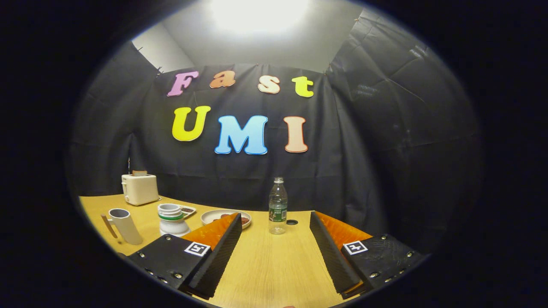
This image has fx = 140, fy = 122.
Q1. distance camera the shallow plate at (214, 216)
A1. about 19.3 in

Q2. Kindly provide the distance between the small dish at (187, 210) and the black cloth wall at (367, 171).
A2. about 36.4 in

Q3. How far does the camera sit from the bottle at (278, 206)?
A3. about 15.8 in

Q4. how far away is the small dish at (187, 210) from the camera in this shot
A4. about 19.4 in

Q5. How far away from the viewer does the black cloth wall at (367, 171) sit?
A5. about 25.7 in

Q6. Depth check: which is nearer the camera, the point at (178, 151) or the point at (250, 69)?
A6. the point at (178, 151)

